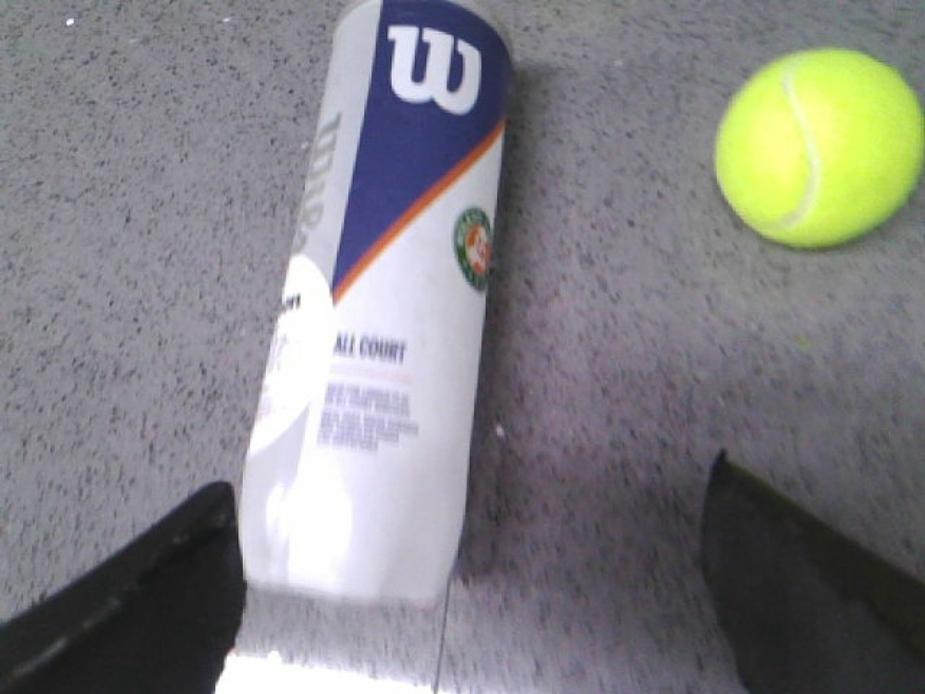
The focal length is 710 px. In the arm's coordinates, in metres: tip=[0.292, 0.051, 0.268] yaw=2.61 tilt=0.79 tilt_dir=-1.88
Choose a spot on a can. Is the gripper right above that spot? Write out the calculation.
Can: pixel (357, 454)
Spot straight below the gripper: (561, 578)
Gap right in the image ≈ -0.050 m
Gap up in the image ≈ 0.032 m
Image right, in the arm's axes = (cos(yaw), sin(yaw)) = (cos(2.61), sin(2.61)) = (-0.862, 0.507)
Image up, in the arm's axes = (-sin(yaw), cos(yaw)) = (-0.507, -0.862)
Move = gap right × image right + gap up × image up = -0.050 × (-0.862, 0.507) + 0.032 × (-0.507, -0.862) = (0.027, -0.053) m
Goal = tip + move = (0.292, 0.051) + (0.027, -0.053) = (0.319, -0.002) m
Length of the move = √(0.027² + (-0.053)²) = 0.059 m
Lined up (within 0.02 m)? 0.059 ≥ 0.02, so no
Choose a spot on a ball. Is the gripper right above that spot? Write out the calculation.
Ball: pixel (820, 138)
Spot straight below the gripper: (561, 578)
Gap right in the image ≈ 0.096 m
Gap up in the image ≈ 0.123 m
Image right, in the arm's axes = (cos(yaw), sin(yaw)) = (cos(2.61), sin(2.61)) = (-0.862, 0.507)
Image up, in the arm's axes = (-sin(yaw), cos(yaw)) = (-0.507, -0.862)
Move = gap right × image right + gap up × image up = 0.096 × (-0.862, 0.507) + 0.123 × (-0.507, -0.862) = (-0.145, -0.057) m
Goal = tip + move = (0.292, 0.051) + (-0.145, -0.057) = (0.147, -0.006) m
Length of the move = √((-0.145)² + (-0.057)²) = 0.156 m
Lined up (within 0.02 m)? 0.156 ≥ 0.02, so no
